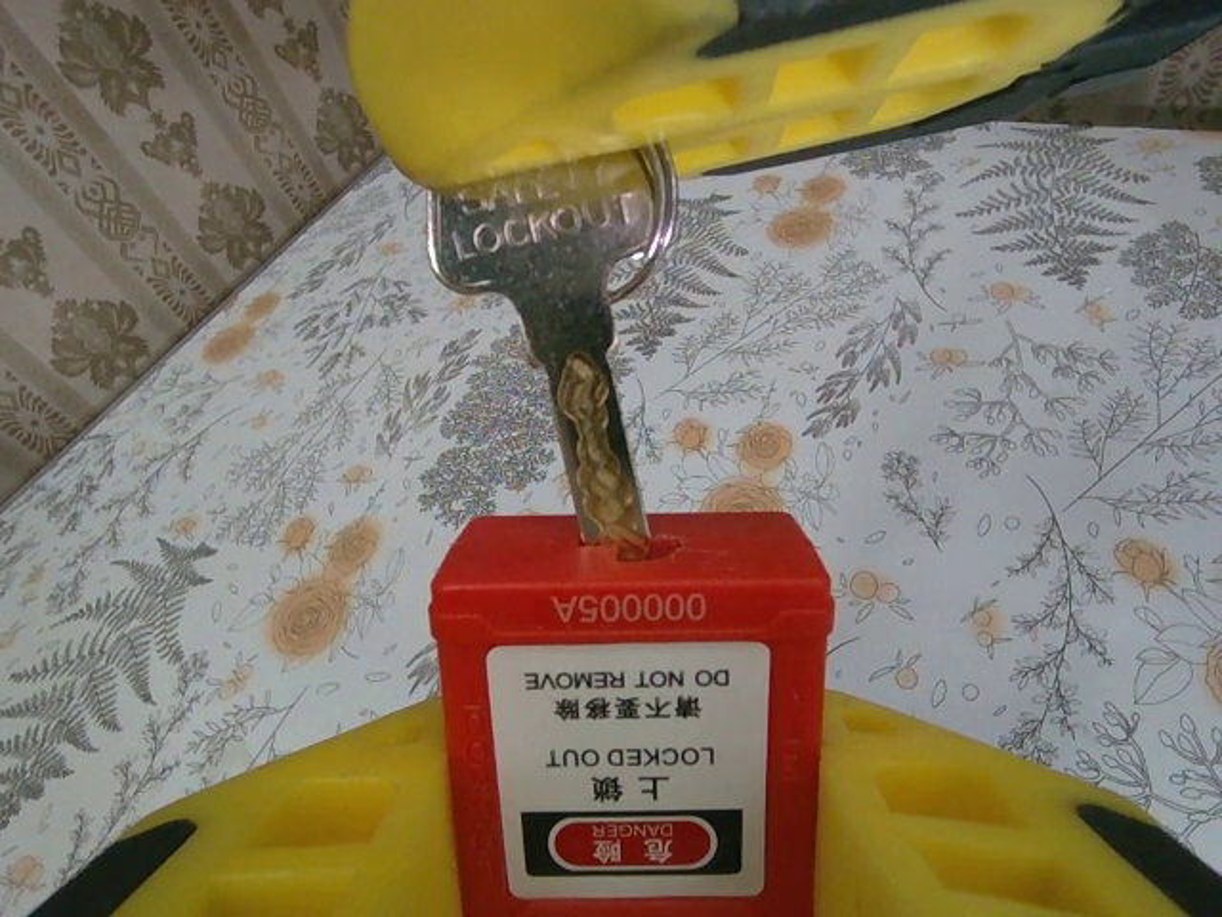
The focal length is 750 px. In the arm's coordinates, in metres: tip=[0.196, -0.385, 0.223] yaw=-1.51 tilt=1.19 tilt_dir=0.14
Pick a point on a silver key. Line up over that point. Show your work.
Silver key: pixel (573, 325)
Going straight down, the gripper lands at: (631, 732)
Offset right in the picture ≈ 0.004 m
Offset up in the picture ≈ 0.023 m
Picture right, in the arm's axes = (cos(yaw), sin(yaw)) = (cos(-1.51), sin(-1.51)) = (0.061, -0.998)
Picture up, in the arm's axes = (-sin(yaw), cos(yaw)) = (0.998, 0.061)
Move = offset right × picture right + offset up × picture up = 0.004 × (0.061, -0.998) + 0.023 × (0.998, 0.061) = (0.023, -0.003) m
New position = tip + move = (0.196, -0.385) + (0.023, -0.003) = (0.219, -0.388) m
Distance to move = √(0.023² + (-0.003)²) = 0.023 m
Already lined up (within 0.02 m)? 0.023 ≥ 0.02, so no
